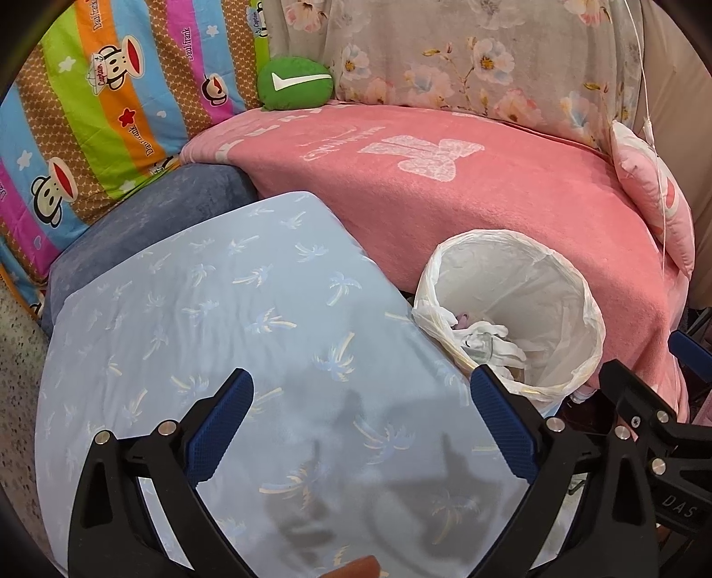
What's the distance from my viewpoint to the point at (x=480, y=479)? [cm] About 16.8 centimetres
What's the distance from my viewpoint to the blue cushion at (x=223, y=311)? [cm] About 30.4 centimetres
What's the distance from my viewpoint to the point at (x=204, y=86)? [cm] About 70.1 centimetres
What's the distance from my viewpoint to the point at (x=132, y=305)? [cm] About 31.7 centimetres
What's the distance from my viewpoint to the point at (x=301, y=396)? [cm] About 23.1 centimetres
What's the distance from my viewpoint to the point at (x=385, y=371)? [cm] About 24.5 centimetres
